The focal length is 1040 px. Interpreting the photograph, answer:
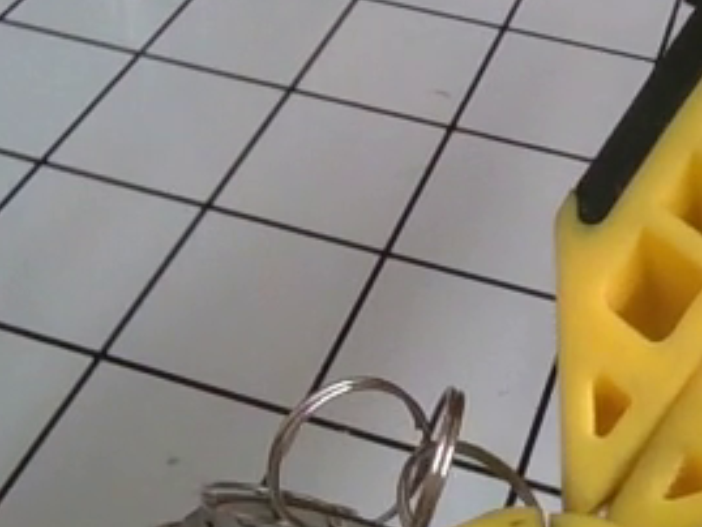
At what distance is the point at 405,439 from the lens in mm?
457

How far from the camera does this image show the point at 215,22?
664 mm

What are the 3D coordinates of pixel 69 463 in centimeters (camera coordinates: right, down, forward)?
(-11.6, 8.3, 46.6)

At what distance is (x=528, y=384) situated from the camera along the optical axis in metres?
0.47

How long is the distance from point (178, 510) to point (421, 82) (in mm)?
288

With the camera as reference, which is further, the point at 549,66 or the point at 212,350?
the point at 549,66

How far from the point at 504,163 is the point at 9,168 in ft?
0.88

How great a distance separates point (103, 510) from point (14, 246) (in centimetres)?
16.3

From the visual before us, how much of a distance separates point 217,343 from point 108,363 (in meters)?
0.05

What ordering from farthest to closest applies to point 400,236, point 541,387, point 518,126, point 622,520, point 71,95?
point 71,95
point 518,126
point 400,236
point 541,387
point 622,520

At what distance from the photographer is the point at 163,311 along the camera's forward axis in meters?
0.52

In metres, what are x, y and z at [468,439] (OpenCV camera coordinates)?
(0.052, 0.076, 0.453)

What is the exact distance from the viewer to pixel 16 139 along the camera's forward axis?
0.60 metres

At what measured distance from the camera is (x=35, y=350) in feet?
1.66

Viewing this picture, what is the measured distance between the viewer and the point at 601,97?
593mm

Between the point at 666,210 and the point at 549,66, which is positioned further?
the point at 549,66

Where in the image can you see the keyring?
(361, 455)

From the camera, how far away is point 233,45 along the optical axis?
2.128 ft
